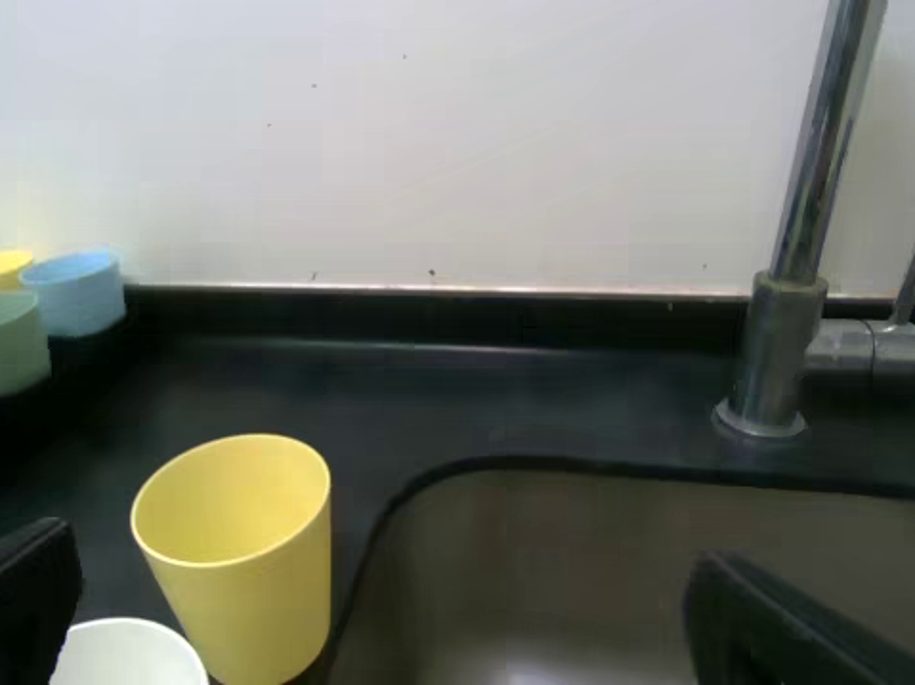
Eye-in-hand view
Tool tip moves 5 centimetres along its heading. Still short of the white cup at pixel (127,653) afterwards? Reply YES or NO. YES.
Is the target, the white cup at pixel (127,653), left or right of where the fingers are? Left.
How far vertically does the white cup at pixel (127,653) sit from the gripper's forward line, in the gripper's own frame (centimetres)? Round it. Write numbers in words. Sixteen centimetres down.
